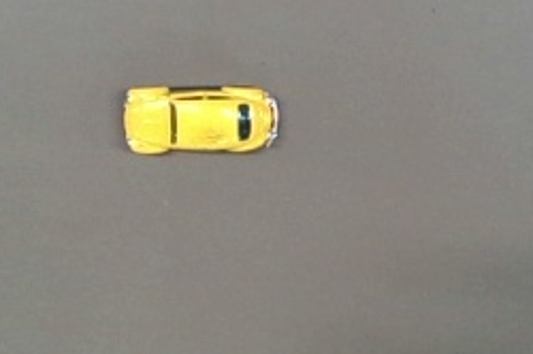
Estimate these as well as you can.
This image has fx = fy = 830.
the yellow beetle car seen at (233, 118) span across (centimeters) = 4
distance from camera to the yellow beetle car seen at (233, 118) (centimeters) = 57
